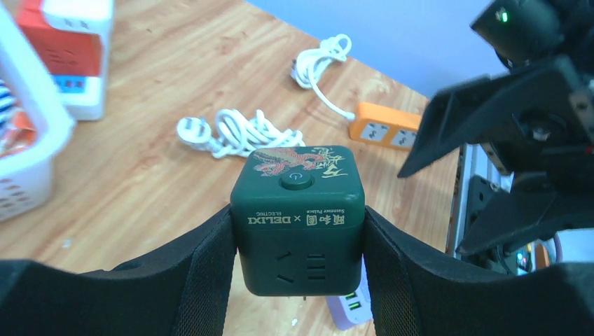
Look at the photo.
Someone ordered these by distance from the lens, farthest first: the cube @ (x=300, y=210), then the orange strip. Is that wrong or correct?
wrong
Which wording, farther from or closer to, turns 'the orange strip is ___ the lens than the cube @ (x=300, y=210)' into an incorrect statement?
closer to
